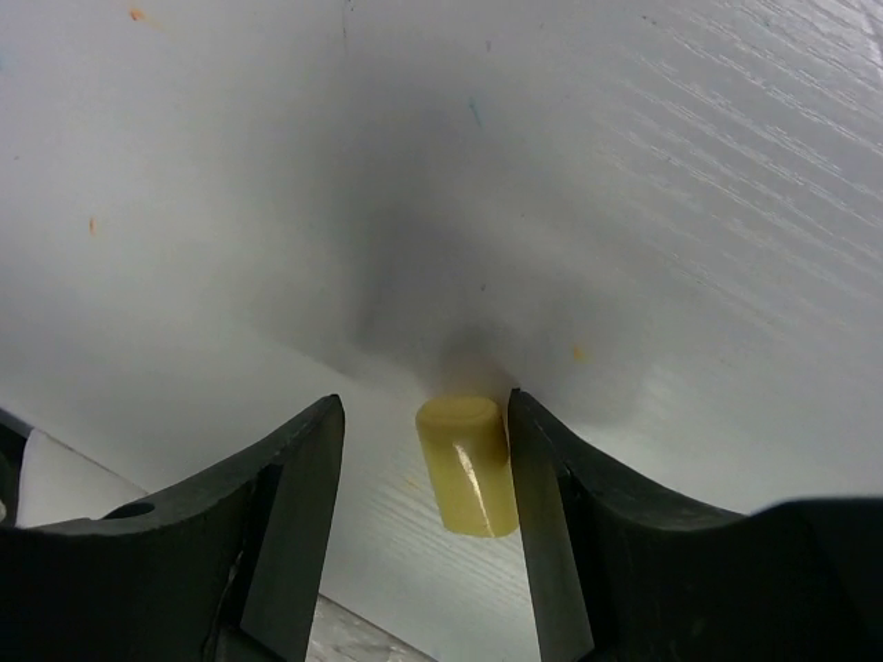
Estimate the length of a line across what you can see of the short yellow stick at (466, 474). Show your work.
Real size ≈ 4.0 cm
Endpoints: (455, 394), (476, 535)
Size in the image = √((476 - 455)² + (535 - 394)²) = 143 px
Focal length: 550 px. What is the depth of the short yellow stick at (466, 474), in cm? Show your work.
Distance = focal length × real size / size in the image = 550 × 4.0 / 143 = 15.4 cm
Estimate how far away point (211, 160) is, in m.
0.143
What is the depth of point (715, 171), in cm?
11.6
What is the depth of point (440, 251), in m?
0.139
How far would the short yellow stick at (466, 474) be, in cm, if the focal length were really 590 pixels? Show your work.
Distance = focal length × real size / size in the image = 590 × 4.0 / 143 = 16.5 cm
